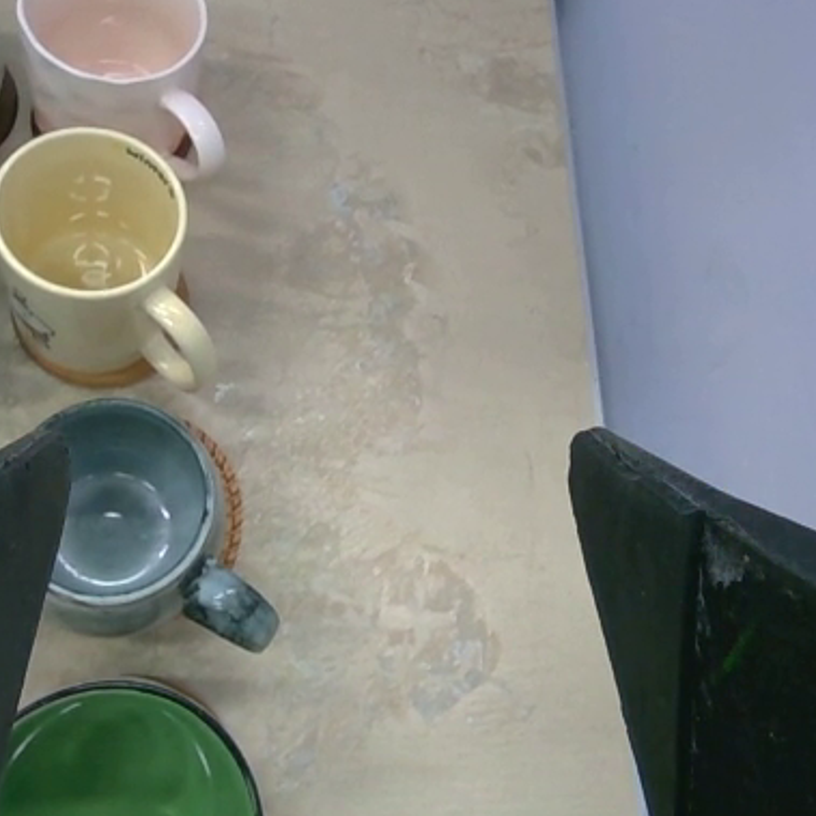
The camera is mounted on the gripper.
Measured against the claw, the grey-blue cup at pixel x=145, y=515 lies left.
Distance from the claw tips to the tan cup at pixel x=87, y=203 is estimated at 296 mm.
The green cup at pixel x=125, y=774 lies roughly 190 mm from the fingertips.
